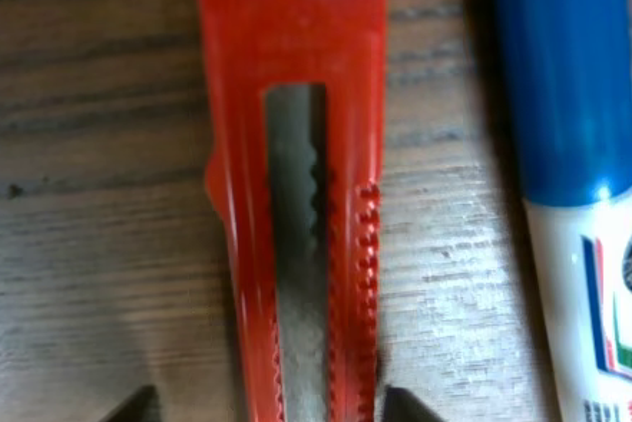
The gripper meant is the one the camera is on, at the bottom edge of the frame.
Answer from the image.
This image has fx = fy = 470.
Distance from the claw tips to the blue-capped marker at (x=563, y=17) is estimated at 8.1 cm.
